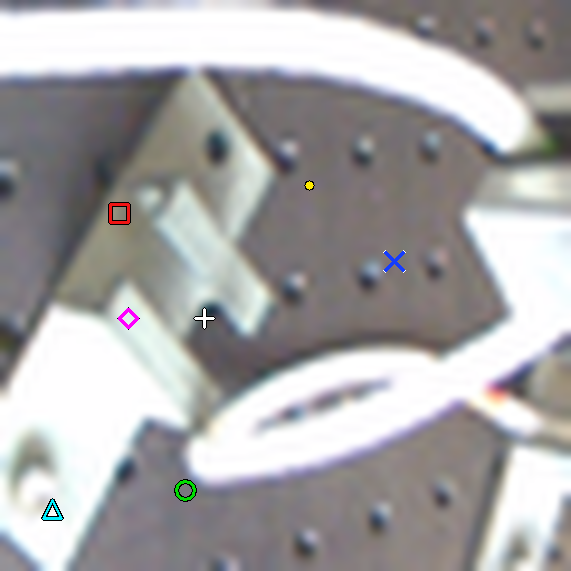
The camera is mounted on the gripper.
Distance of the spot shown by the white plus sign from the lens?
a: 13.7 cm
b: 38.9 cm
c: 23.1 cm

c: 23.1 cm

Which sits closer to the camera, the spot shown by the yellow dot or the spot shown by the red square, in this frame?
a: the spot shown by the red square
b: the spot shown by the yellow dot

a: the spot shown by the red square

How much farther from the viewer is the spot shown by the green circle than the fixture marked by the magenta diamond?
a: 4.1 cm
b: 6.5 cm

a: 4.1 cm

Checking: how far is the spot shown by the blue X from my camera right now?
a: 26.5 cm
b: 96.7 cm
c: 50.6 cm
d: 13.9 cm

a: 26.5 cm

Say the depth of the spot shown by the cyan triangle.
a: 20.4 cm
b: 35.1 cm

a: 20.4 cm

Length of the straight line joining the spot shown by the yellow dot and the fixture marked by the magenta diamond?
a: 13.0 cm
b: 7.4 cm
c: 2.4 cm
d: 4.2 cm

b: 7.4 cm

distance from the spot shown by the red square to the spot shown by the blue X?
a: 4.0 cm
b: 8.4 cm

b: 8.4 cm

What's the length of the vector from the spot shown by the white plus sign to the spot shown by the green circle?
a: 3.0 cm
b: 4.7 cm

a: 3.0 cm

